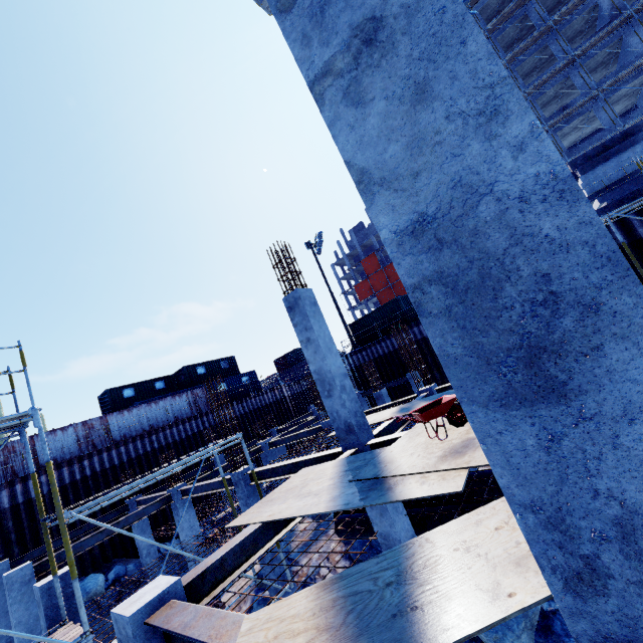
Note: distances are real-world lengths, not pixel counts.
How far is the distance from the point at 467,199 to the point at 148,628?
519 centimetres

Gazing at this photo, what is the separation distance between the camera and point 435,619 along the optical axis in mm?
2031

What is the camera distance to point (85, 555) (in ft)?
57.7

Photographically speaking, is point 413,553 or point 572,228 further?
point 413,553

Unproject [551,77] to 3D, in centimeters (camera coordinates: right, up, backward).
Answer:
(2149, 2281, -3009)

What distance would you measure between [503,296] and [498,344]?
0.53 feet

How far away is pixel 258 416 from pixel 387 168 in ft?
98.8

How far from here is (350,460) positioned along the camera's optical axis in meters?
6.62

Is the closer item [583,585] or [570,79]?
[583,585]

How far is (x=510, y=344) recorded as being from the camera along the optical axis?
1080 millimetres

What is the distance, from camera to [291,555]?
1317cm

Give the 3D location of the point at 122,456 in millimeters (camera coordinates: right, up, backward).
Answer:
(-12823, -8689, -20672)

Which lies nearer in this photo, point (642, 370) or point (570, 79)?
point (642, 370)

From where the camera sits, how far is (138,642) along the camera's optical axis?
3.49 meters

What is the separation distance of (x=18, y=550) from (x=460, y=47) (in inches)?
977

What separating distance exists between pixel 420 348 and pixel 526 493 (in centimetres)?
2441

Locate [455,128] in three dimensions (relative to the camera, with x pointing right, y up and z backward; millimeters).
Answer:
(468, 674, -1121)

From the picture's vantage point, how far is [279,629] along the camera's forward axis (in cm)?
253

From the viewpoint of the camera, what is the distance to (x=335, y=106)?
140cm

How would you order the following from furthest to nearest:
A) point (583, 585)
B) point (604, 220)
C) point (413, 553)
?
1. point (604, 220)
2. point (413, 553)
3. point (583, 585)

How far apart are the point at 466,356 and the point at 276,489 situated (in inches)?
264

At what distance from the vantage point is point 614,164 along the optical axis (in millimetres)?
13703

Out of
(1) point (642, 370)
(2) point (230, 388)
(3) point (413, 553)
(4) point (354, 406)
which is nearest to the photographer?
(1) point (642, 370)
